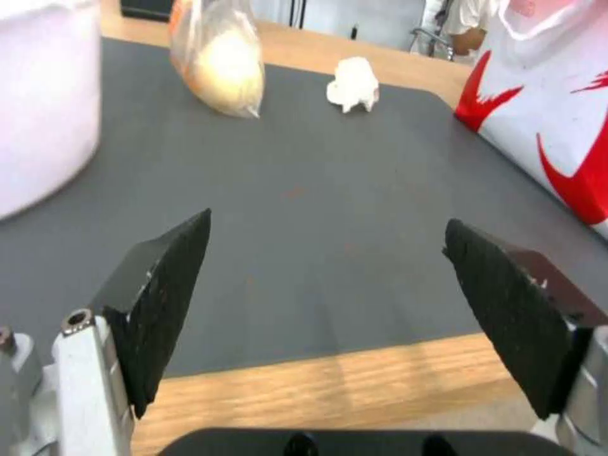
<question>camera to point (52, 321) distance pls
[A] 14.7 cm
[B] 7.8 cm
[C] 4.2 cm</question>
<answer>[A] 14.7 cm</answer>
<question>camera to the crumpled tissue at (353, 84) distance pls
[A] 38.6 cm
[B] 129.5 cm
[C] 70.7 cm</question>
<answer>[A] 38.6 cm</answer>
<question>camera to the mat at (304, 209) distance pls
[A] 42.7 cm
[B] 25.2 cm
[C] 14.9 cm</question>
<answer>[B] 25.2 cm</answer>
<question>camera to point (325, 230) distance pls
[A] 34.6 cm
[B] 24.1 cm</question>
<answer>[B] 24.1 cm</answer>
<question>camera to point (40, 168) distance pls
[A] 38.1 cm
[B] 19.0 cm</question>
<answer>[B] 19.0 cm</answer>
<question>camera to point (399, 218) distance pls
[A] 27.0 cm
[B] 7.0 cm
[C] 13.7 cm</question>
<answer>[A] 27.0 cm</answer>
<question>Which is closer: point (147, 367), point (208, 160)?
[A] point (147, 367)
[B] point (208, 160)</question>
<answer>[A] point (147, 367)</answer>
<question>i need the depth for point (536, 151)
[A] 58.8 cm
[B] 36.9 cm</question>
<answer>[B] 36.9 cm</answer>
